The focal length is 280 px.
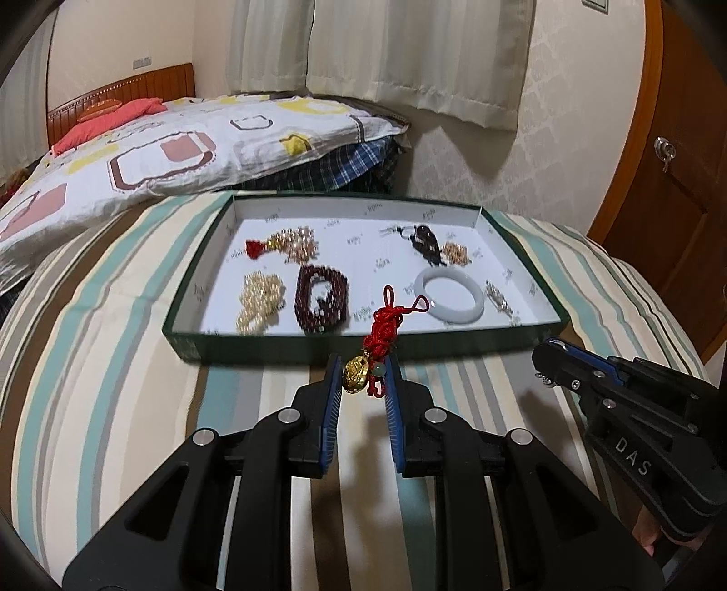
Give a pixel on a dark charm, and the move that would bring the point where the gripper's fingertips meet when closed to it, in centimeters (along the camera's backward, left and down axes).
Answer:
[425, 241], offset (-19.0, -7.4, -9.5)

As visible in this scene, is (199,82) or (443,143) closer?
(443,143)

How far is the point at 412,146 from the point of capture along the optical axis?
927 mm

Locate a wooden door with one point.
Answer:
(677,150)

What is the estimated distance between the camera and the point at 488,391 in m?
0.191

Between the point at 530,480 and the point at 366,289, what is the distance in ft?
0.716

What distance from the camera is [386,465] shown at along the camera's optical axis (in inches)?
5.76

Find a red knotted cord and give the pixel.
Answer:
(384, 331)

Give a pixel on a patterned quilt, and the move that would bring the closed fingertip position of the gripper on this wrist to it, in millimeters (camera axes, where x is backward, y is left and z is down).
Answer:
(150, 150), offset (-321, 501, -371)

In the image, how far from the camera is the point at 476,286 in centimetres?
26.4

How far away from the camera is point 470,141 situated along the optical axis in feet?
2.567

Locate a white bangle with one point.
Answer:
[449,298]

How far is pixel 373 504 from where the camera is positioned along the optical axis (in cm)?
12.7

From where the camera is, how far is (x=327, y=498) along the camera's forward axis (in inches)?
5.01

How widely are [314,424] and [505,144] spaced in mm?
942

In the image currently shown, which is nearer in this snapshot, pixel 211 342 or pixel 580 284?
pixel 211 342

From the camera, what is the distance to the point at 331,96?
0.941 meters

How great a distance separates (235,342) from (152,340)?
3.77 inches

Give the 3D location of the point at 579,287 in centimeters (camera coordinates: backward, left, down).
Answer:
(-31.3, -31.0, -0.9)

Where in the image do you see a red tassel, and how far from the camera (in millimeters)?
(254,248), 270 millimeters

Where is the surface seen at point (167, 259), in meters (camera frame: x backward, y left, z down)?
(-0.255, 0.217, -0.038)

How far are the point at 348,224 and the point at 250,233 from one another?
0.390 ft

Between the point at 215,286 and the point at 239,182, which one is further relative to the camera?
the point at 239,182
